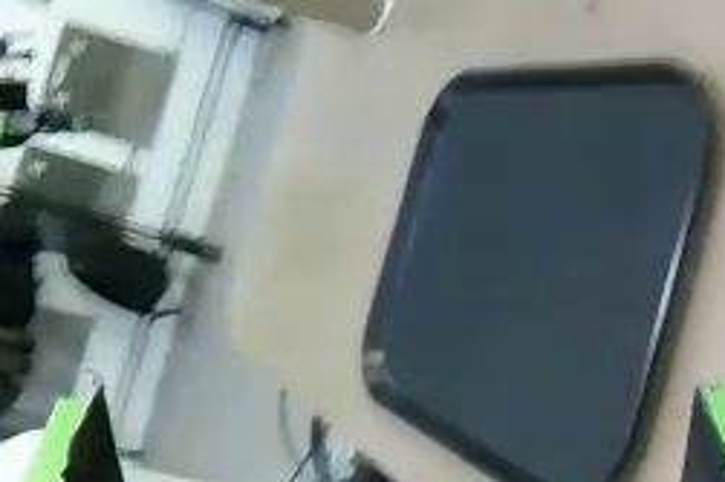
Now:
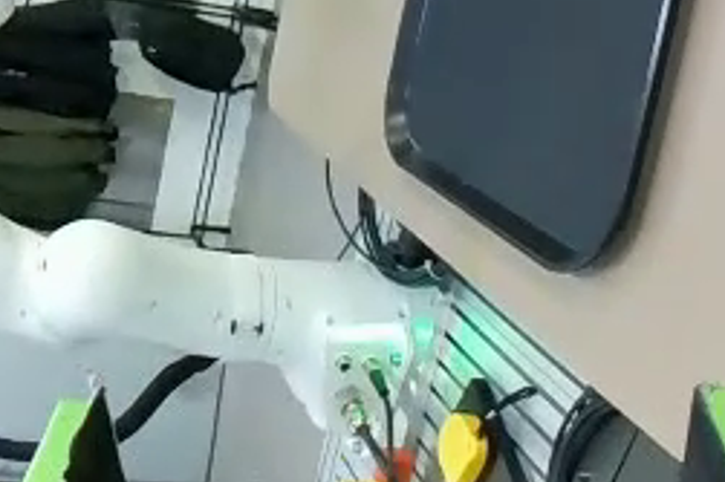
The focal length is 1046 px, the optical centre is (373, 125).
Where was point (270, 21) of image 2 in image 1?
[202, 249]
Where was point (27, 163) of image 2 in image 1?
out of view
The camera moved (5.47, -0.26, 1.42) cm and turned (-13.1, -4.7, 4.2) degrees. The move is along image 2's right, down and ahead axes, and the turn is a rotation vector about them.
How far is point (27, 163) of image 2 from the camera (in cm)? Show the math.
Match in image 1: out of view, so can't triangulate
Estimated depth ≈ 406.9 cm
